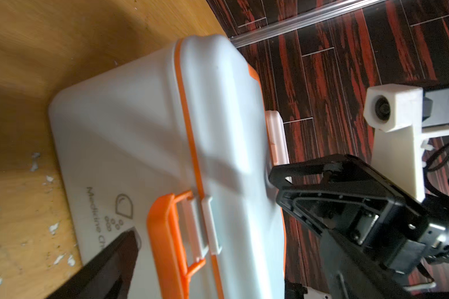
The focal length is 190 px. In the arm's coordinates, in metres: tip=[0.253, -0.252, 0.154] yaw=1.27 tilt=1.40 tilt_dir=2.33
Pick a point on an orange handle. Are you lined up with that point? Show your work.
Orange handle: at (158, 224)
Spot straight below the gripper: (33, 248)
Error right in the image ≈ -0.019 m (as if seen from straight overhead; perspective puts the point's pixel right of the landing spot)
Error up in the image ≈ 0.005 m
Image right, in the arm's axes = (cos(yaw), sin(yaw)) = (cos(1.27), sin(1.27)) = (0.296, 0.955)
Image up, in the arm's axes = (-sin(yaw), cos(yaw)) = (-0.955, 0.296)
Move = error right × image right + error up × image up = -0.019 × (0.296, 0.955) + 0.005 × (-0.955, 0.296) = (-0.010, -0.017) m
Goal = tip + move = (0.253, -0.252) + (-0.010, -0.017) = (0.243, -0.269) m
Distance to move = √((-0.010)² + (-0.017)²) = 0.01972 m
Lined up (within 0.02 m)? 0.01972 < 0.02, so yes
